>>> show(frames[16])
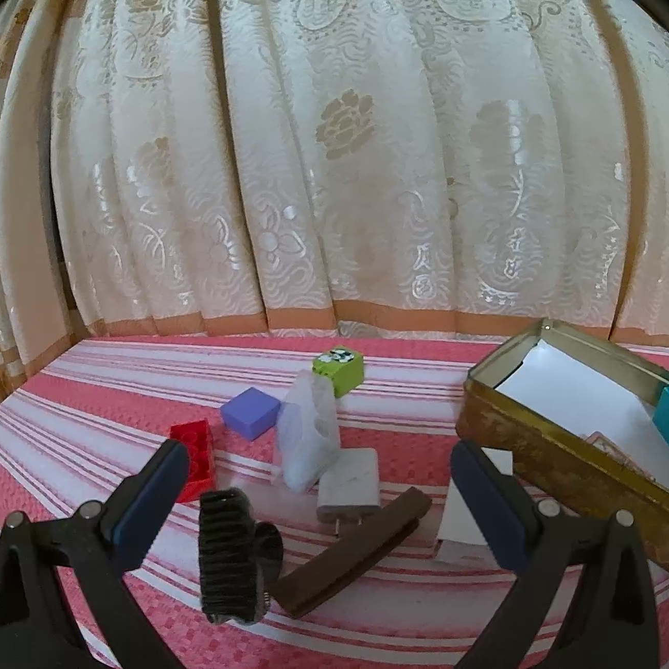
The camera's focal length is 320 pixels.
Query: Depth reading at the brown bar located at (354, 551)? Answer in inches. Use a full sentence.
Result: From the viewpoint of this photo, the brown bar located at (354, 551) is 5 inches away.
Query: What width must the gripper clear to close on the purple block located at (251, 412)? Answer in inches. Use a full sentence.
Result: The true width of the purple block located at (251, 412) is 2 inches.
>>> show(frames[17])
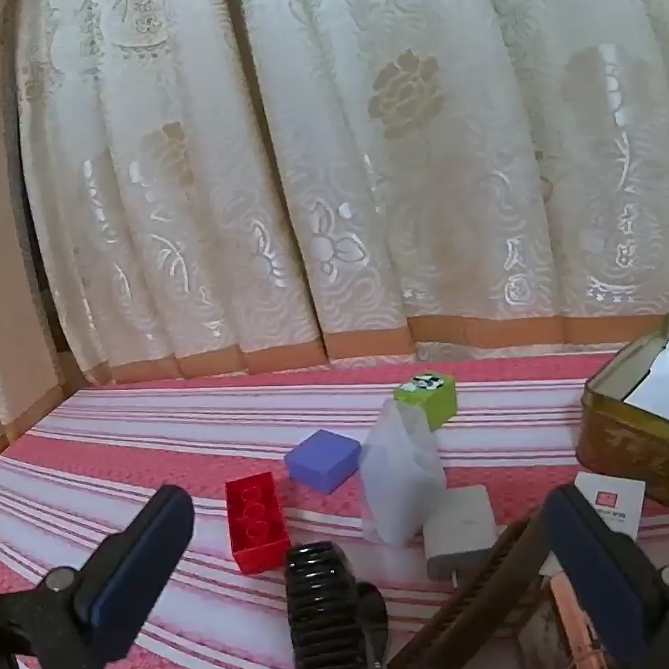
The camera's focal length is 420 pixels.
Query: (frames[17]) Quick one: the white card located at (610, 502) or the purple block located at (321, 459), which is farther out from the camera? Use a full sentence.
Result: Of the pair the purple block located at (321, 459) and the white card located at (610, 502), the one farther out is the purple block.
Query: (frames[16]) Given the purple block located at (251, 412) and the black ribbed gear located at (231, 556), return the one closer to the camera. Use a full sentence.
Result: Between the black ribbed gear located at (231, 556) and the purple block located at (251, 412), the nearer to the camera turns out to be the black ribbed gear.
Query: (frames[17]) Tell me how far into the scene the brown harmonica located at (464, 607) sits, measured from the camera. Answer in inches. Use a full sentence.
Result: The range from the camera to the brown harmonica located at (464, 607) is 6 inches.
